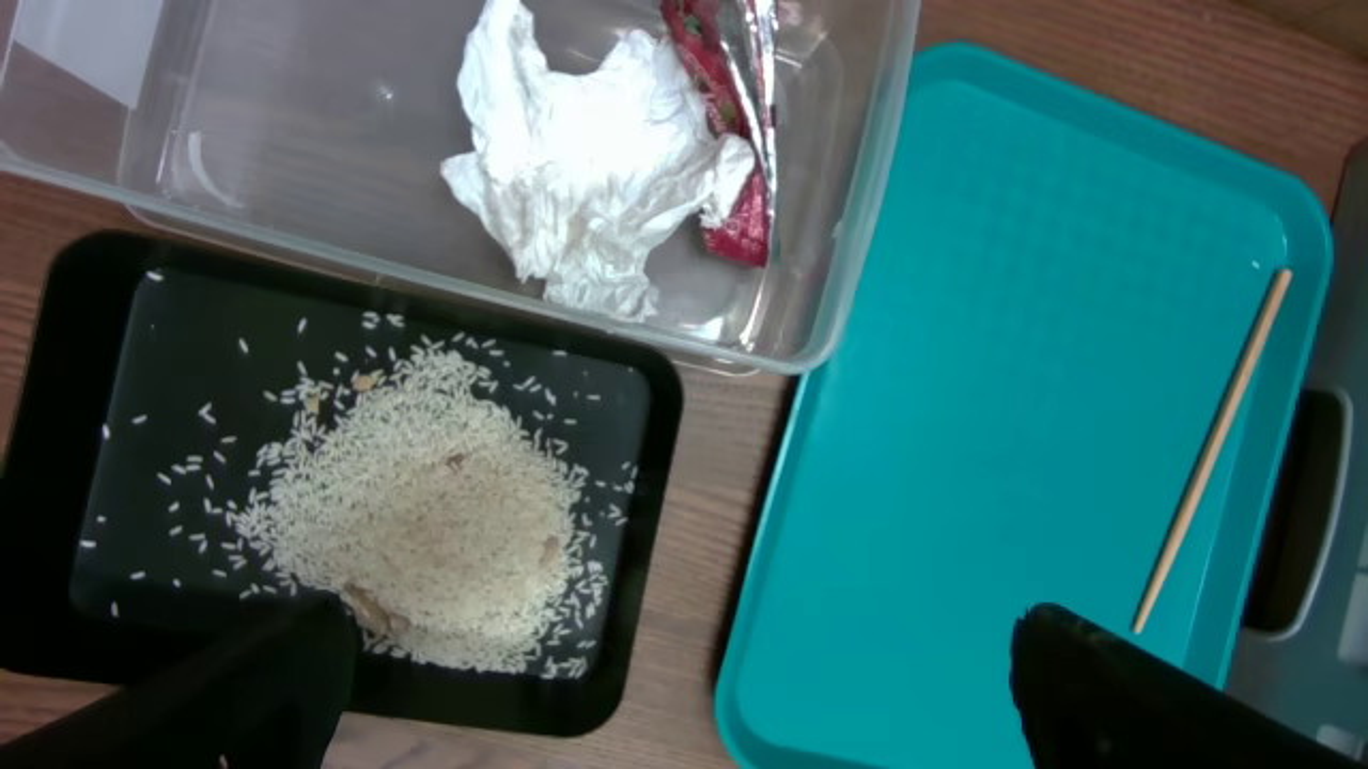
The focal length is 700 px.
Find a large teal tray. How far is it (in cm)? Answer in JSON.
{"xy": [1005, 413], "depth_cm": 39.9}
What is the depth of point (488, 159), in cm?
32.0
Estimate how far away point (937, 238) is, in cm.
39.0
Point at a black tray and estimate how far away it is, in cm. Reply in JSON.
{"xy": [125, 330], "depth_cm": 31.9}
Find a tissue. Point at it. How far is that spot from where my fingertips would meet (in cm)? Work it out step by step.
Where the fingertips would meet: pixel (678, 632), depth: about 9.5 cm
Tissue: pixel (601, 163), depth: about 32.9 cm
Ahead = object depth - fingertip depth = 32.9 - 9.5 = 23.4 cm
Right of the fingertips: about -3.9 cm
Down from the fingertips: about -14.0 cm
Straight-line distance = sqrt(ahead^2 + right^2 + down^2) = sqrt(23.4^2 + (-3.9)^2 + (-14.0)^2) = 27.5 cm
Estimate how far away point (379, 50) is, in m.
0.336
